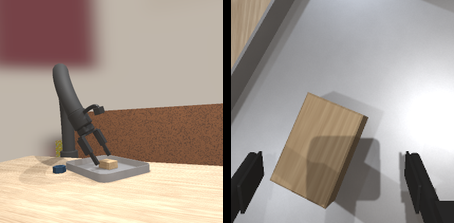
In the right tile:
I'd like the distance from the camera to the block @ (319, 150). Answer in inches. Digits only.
6.6
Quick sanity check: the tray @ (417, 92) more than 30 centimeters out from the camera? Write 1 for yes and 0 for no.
0
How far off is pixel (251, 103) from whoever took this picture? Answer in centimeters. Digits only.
20.7
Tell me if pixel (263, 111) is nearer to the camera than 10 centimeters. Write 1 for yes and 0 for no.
0
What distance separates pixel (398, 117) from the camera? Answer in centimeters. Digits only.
18.2
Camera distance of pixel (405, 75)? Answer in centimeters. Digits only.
18.3
